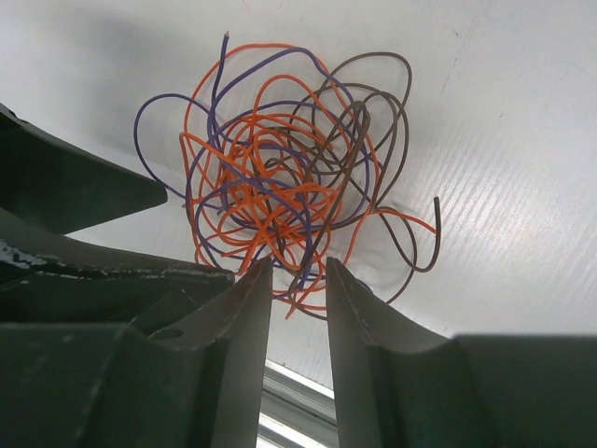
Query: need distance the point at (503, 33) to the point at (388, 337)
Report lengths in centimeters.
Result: 19.0cm.
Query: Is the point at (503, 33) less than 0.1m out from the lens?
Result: Nope.
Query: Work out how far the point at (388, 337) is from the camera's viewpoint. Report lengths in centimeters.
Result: 7.4cm.
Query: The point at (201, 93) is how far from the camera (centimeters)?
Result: 23.1cm.
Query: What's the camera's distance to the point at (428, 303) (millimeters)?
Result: 218mm.
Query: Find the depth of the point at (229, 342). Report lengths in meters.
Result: 0.069m.
